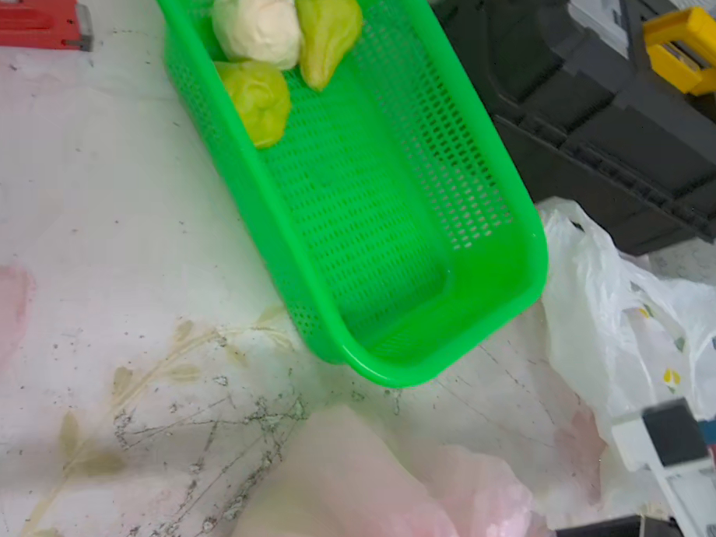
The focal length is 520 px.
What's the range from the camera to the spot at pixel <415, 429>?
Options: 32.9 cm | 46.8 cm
46.8 cm
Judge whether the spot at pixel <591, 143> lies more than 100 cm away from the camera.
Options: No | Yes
No
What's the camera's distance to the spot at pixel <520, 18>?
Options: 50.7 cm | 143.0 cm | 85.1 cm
50.7 cm
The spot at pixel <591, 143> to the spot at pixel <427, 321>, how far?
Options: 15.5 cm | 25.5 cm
25.5 cm
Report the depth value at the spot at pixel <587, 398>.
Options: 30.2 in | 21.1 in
21.1 in
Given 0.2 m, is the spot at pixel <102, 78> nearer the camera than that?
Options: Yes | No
No
